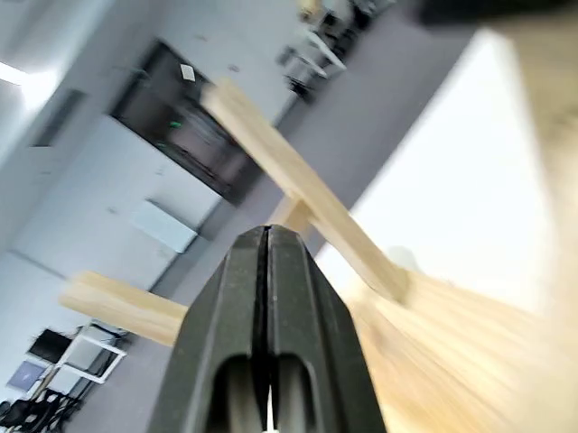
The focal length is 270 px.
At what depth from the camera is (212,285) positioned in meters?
0.069

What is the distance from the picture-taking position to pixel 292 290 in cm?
6.0

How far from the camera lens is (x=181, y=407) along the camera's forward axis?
0.170ft

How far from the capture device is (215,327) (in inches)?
2.33

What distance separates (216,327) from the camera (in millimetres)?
59
